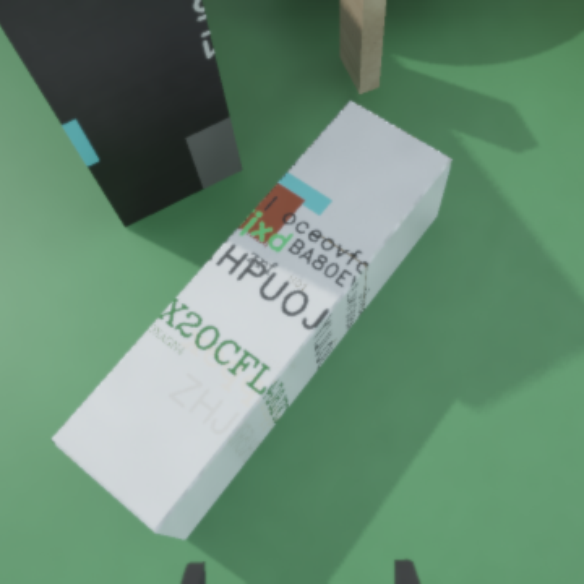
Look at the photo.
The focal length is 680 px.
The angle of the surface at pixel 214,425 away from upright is 90 degrees.
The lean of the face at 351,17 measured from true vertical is 0 degrees.
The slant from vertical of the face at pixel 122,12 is 0 degrees.
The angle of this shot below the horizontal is 67 degrees.
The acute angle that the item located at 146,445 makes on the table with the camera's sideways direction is 52 degrees.
